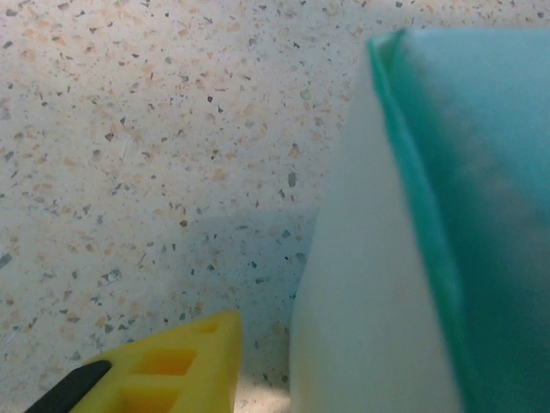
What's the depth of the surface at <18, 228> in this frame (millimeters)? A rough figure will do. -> 103 millimetres
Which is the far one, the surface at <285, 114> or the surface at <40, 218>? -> the surface at <285, 114>
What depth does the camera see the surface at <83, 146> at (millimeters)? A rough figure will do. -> 110 millimetres
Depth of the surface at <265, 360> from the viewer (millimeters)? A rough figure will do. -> 113 millimetres
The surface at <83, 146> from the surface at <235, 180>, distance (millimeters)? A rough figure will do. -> 51 millimetres
